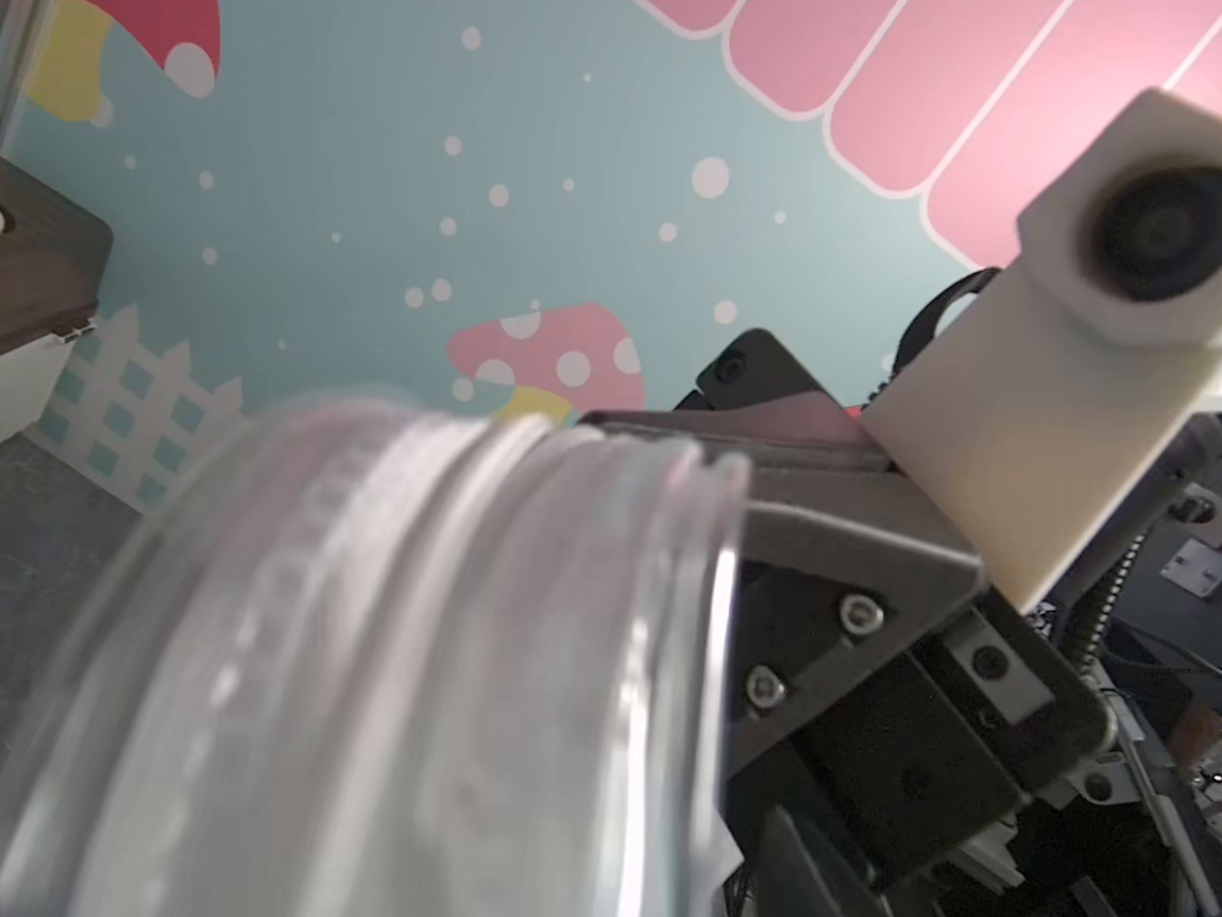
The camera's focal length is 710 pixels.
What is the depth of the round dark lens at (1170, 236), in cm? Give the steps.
Physical size ≈ 1.8 cm
Edges: (1140, 176), (1195, 286)
Size in the image = √((1195 - 1140)² + (286 - 176)²) = 123 px
Depth = focal length × physical size / size in the image = 710 × 1.8 / 123 = 10.4 cm
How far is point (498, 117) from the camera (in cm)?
61.9
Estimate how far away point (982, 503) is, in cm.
14.3
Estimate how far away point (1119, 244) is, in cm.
11.6
